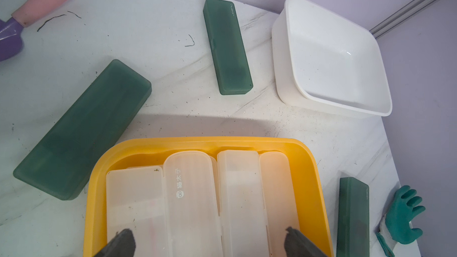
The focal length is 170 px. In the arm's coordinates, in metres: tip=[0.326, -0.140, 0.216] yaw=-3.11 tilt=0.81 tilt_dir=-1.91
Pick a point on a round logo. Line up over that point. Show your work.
Round logo: at (180, 194)
Spot straight below the gripper: (175, 213)
Offset right in the image ≈ 0.006 m
Offset up in the image ≈ 0.023 m
Image right, in the arm's axes = (cos(yaw), sin(yaw)) = (cos(-3.11), sin(-3.11)) = (-1.000, -0.032)
Image up, in the arm's axes = (-sin(yaw), cos(yaw)) = (0.032, -1.000)
Move = offset right · image right + offset up · image up = 0.006 · (-1.000, -0.032) + 0.023 · (0.032, -1.000) = (-0.005, -0.023) m
Goal = tip + move = (0.326, -0.140) + (-0.005, -0.023) = (0.321, -0.163) m
Length of the move = √((-0.005)² + (-0.023)²) = 0.024 m
Lined up before the move (within 0.02 m)? 0.024 ≥ 0.02, so no
